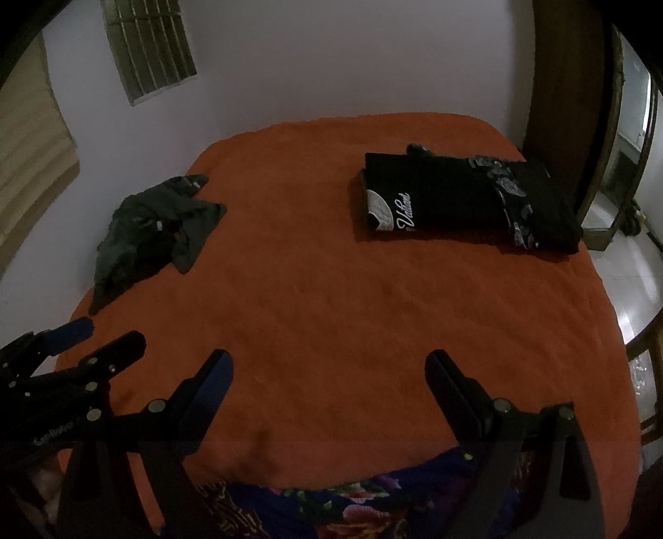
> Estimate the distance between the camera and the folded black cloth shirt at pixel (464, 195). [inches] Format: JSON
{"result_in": 20.8}
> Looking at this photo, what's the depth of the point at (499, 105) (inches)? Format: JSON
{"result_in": 39.7}
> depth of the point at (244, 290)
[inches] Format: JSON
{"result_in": 20.5}
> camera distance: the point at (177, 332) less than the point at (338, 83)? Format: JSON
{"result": true}
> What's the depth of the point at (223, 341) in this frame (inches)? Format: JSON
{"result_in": 17.8}
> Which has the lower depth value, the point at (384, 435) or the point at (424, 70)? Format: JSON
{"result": "point at (384, 435)"}
